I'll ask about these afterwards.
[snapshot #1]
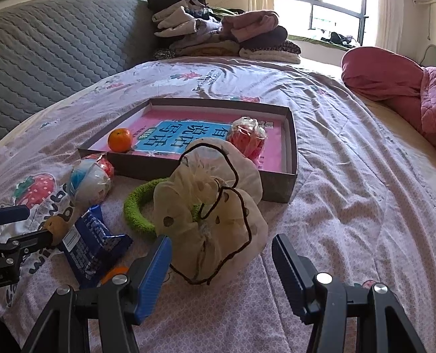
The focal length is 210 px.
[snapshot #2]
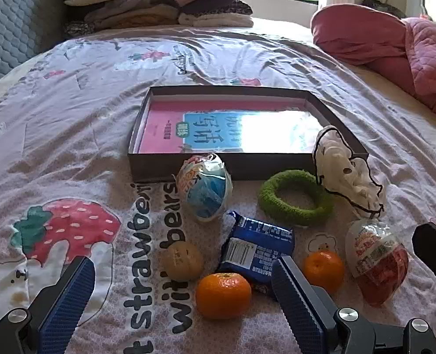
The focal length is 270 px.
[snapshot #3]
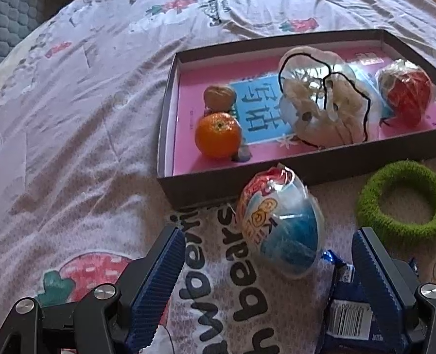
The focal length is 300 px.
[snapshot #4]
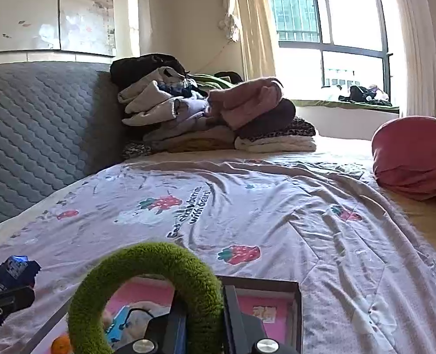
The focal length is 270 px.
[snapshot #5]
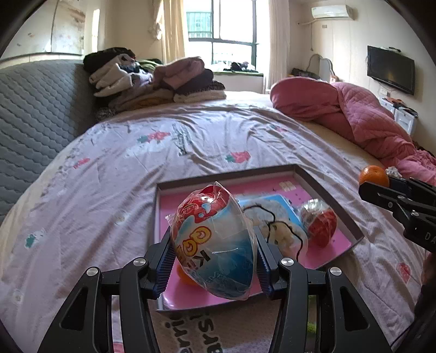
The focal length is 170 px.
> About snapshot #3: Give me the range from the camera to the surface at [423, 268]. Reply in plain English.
Measured from the camera, the surface at [423, 268] is 16.3 cm away.
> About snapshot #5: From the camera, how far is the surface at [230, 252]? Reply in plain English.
The range from the camera to the surface at [230, 252] is 7.3 cm.
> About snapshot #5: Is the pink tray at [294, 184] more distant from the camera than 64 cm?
no
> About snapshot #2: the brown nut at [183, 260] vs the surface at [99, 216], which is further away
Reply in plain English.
Given the brown nut at [183, 260] and the surface at [99, 216], the farther one from the lens is the surface at [99, 216].
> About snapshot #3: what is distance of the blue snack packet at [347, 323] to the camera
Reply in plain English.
The camera is separated from the blue snack packet at [347, 323] by 14.1 cm.
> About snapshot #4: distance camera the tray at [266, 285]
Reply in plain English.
The distance from the camera to the tray at [266, 285] comes out to 33.5 cm.
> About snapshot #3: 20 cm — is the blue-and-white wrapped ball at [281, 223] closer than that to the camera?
yes
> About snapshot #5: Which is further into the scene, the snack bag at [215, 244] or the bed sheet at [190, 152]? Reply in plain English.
For the snack bag at [215, 244] versus the bed sheet at [190, 152], the deeper object is the bed sheet.
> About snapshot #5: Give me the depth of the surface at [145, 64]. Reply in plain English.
Looking through the camera, the surface at [145, 64] is about 126.2 cm away.
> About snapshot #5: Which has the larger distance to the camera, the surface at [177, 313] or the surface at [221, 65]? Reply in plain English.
Of the surface at [177, 313] and the surface at [221, 65], the one with the larger depth is the surface at [221, 65].
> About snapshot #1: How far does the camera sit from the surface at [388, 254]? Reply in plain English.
The surface at [388, 254] has a depth from the camera of 14.6 cm.
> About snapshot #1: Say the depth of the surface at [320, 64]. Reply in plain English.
Along the camera's viewing axis, the surface at [320, 64] is 118.2 cm out.
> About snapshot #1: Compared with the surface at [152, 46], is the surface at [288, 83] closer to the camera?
yes
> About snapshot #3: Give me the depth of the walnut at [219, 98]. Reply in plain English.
The z-distance from the camera to the walnut at [219, 98] is 29.6 cm.
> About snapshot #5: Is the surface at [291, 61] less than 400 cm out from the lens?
yes
